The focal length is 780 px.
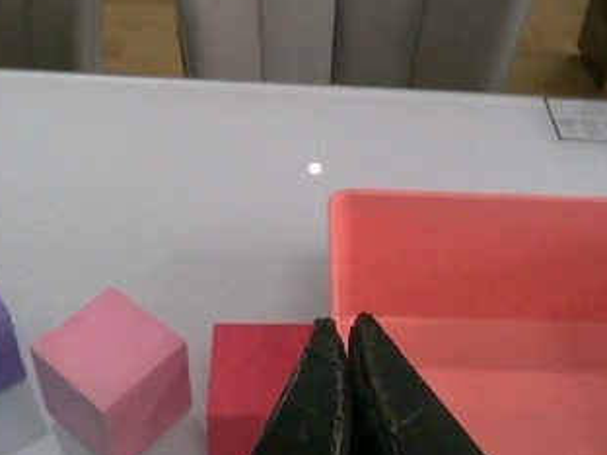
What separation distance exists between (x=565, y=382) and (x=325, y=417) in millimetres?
466

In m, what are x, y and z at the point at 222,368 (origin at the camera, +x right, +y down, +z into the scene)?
(-0.043, 0.075, 0.422)

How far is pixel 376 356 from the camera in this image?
90mm

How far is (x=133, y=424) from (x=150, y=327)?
5.3 cm

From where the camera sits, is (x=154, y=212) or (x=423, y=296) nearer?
(x=423, y=296)

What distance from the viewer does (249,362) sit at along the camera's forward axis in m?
0.424

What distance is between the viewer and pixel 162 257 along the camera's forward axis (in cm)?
58.1

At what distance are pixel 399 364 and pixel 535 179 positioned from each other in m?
0.632

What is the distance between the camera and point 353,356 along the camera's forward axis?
0.092 metres

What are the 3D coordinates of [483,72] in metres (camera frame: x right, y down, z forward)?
(0.246, -0.212, 1.054)

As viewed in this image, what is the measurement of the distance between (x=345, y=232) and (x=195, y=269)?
14.5cm

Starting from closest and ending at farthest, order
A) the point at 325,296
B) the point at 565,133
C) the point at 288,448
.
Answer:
the point at 288,448 < the point at 325,296 < the point at 565,133

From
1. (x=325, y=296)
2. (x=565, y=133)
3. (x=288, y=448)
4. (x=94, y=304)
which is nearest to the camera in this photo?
(x=288, y=448)

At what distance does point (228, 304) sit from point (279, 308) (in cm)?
3.5

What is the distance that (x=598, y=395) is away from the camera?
50.3cm

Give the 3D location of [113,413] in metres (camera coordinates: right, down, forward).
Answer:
(-0.099, 0.096, 0.410)

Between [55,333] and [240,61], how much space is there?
66.2 cm

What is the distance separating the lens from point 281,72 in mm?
1095

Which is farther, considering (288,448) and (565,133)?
(565,133)

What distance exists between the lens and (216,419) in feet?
1.326

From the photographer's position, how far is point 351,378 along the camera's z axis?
8.8 centimetres

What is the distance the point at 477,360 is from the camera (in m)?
0.516

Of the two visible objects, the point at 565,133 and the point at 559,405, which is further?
the point at 565,133
